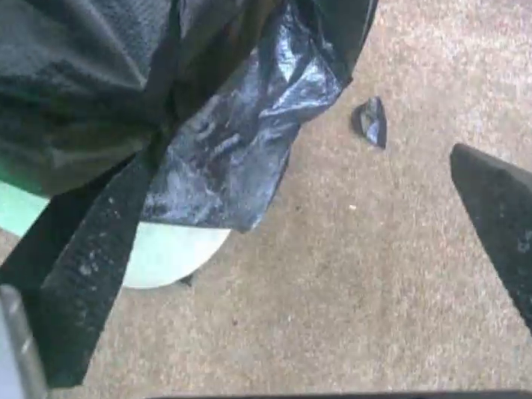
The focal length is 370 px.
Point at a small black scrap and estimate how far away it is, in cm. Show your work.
Position in the image: (370, 123)
Endpoints: (353, 128), (386, 121)
Size in the image = √((386 - 353)² + (128 - 121)²) = 34 px
True size ≈ 3.9 cm
Distance = focal length · true size / size in the image = 370 · 3.9 / 34 = 42.4 cm
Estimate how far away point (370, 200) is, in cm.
38.9
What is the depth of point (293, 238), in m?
0.381
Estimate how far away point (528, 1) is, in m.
0.479
